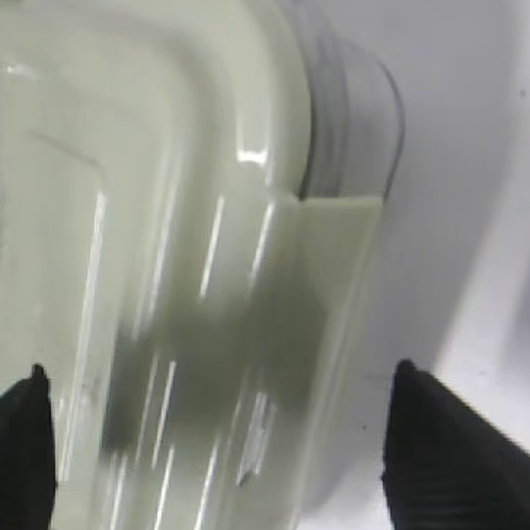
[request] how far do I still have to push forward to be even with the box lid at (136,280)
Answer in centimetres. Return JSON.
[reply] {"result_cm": 1.1}
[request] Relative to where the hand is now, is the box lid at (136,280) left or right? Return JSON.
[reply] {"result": "left"}
